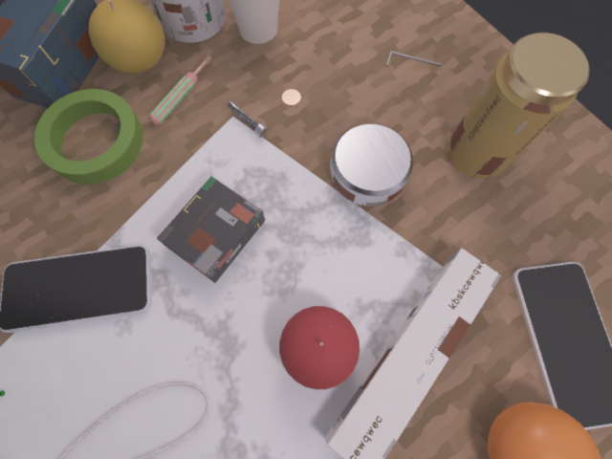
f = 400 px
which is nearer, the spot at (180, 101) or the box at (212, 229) the box at (212, 229)
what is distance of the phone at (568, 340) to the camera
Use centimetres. 38.1cm
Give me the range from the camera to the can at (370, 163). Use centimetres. 40.9cm
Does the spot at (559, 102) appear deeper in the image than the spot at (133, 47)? no
